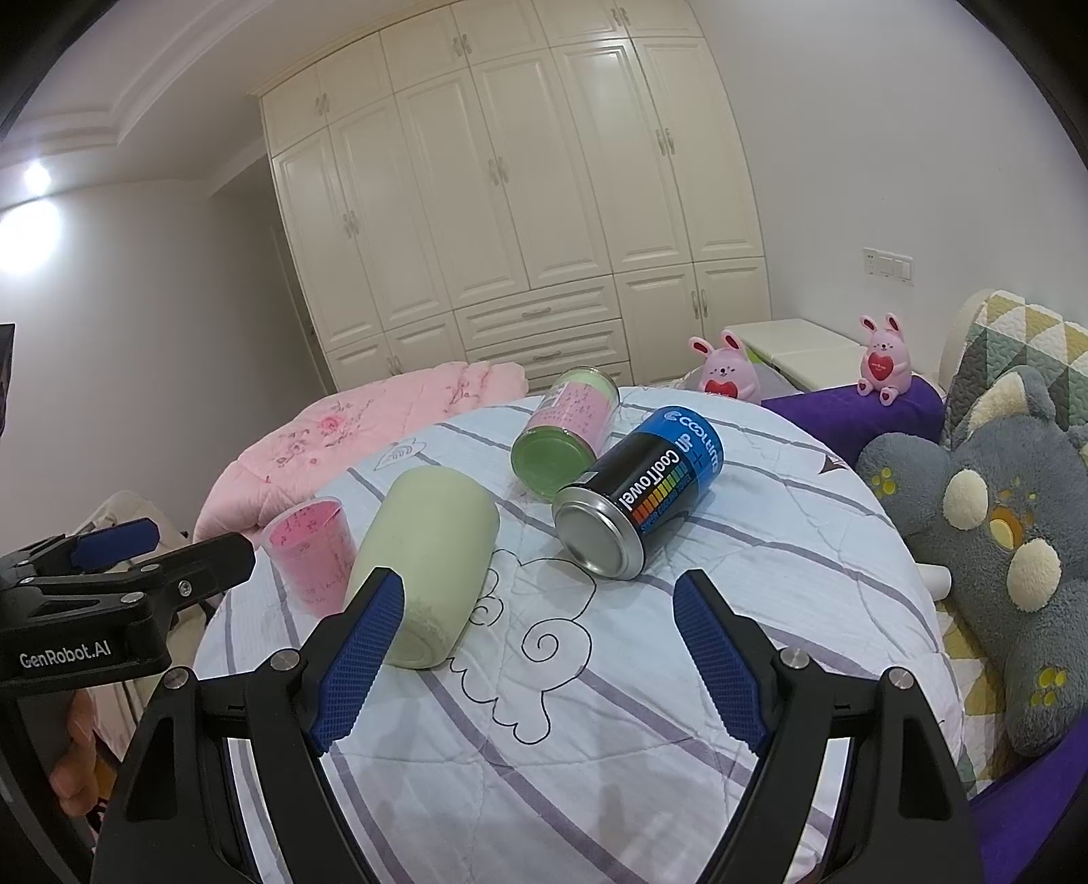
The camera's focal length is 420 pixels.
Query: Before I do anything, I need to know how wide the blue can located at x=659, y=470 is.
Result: 5.3 cm
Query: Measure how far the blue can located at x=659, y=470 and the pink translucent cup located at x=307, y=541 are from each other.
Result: 21.5 cm
